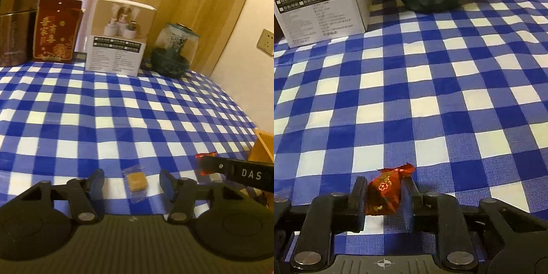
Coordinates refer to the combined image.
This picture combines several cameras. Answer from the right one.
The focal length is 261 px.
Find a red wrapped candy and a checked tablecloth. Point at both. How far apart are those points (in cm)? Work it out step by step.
Red wrapped candy: at (384, 189), depth ~ 13.5 cm
Checked tablecloth: at (419, 74), depth ~ 28.7 cm
Gap in the image plane ~ 9.6 cm
Depth gap = 28.7 - 13.5 = 15.2 cm
Distance = sqrt(gap in the image plane**2 + depth gap**2) = sqrt(9.6**2 + 15.2**2) = 18.0 cm
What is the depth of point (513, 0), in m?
0.394
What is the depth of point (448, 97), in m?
0.255
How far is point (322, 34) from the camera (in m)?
0.381
